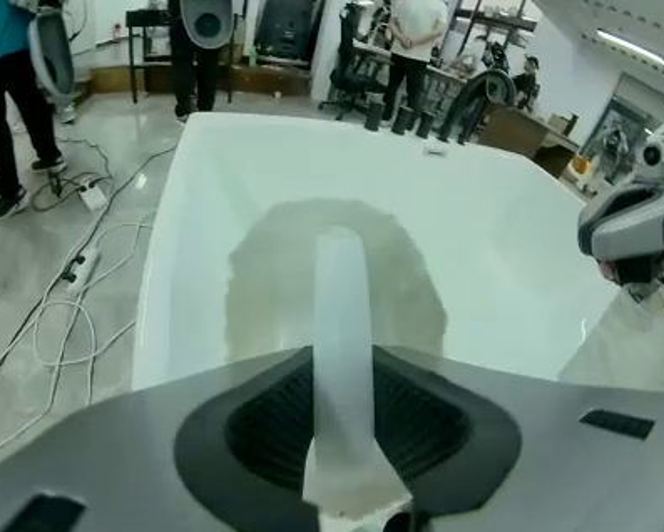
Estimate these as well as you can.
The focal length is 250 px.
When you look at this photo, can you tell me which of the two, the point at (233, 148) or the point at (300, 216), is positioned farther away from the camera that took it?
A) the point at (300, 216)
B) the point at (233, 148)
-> A
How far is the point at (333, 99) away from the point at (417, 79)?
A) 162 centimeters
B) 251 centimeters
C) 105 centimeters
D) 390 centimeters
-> C
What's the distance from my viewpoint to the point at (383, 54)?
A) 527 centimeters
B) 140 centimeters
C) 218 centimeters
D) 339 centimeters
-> C
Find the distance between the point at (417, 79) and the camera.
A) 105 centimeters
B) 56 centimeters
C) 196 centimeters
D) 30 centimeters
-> C
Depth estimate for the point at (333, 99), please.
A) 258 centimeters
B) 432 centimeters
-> A
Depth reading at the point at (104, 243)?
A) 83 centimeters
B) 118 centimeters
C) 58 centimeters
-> A
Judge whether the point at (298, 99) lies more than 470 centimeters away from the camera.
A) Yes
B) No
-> B
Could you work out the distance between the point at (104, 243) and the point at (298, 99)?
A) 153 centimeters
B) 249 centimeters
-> B
